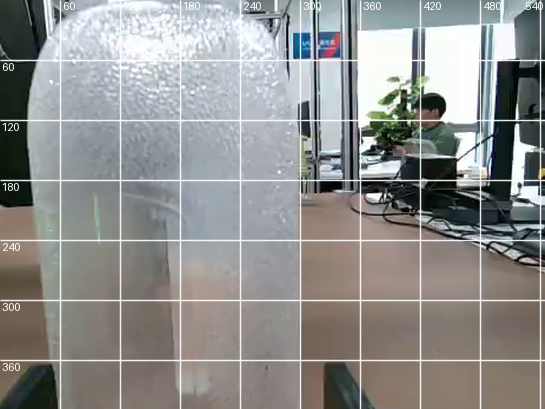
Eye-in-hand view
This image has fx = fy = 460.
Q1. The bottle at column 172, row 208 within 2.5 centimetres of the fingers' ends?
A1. Nope.

